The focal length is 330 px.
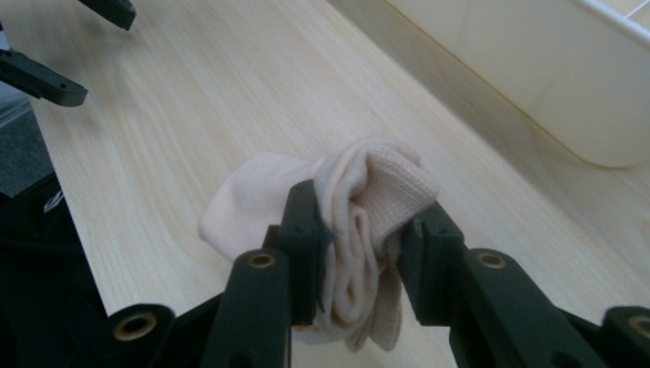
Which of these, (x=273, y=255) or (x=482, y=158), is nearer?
(x=273, y=255)

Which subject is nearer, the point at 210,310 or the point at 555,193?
the point at 210,310

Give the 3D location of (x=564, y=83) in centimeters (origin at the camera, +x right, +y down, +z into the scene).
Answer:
(11.2, -4.7, 15.4)

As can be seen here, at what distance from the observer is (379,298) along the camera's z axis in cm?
9.6

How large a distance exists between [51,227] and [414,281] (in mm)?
331

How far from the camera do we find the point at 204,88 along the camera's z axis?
0.229 m

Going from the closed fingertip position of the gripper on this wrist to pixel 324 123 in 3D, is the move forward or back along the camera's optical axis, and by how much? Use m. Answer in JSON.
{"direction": "forward", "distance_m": 0.095}

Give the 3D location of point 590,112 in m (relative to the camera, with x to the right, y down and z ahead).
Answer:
(0.123, -0.033, 0.152)

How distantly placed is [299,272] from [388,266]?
0.104 ft

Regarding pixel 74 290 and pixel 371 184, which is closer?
pixel 371 184

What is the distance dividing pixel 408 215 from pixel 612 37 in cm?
11.1

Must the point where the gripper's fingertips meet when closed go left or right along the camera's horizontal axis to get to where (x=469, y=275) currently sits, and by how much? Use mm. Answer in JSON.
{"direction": "right", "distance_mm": 20}

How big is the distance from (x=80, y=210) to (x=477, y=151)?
242 mm

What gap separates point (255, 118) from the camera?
0.215 m

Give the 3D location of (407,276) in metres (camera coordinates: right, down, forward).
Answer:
(0.021, 0.024, 0.085)

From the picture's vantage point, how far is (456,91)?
20.4cm

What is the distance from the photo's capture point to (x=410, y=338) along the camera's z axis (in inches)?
6.29

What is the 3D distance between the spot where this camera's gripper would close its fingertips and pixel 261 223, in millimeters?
32

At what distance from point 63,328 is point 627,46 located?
35.8 centimetres

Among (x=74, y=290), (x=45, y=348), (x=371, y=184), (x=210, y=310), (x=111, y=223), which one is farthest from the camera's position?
(x=74, y=290)

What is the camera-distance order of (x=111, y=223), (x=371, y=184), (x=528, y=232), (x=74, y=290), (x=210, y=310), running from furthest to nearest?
(x=74, y=290) → (x=111, y=223) → (x=528, y=232) → (x=371, y=184) → (x=210, y=310)

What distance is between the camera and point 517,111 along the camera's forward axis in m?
0.194

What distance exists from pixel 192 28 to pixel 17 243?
8.97 inches

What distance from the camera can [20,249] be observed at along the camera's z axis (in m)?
0.271

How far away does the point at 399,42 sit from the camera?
22.3 cm

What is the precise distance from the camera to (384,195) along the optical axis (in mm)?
89

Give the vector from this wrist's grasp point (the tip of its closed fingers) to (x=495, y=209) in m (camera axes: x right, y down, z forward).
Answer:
(0.082, 0.007, 0.064)
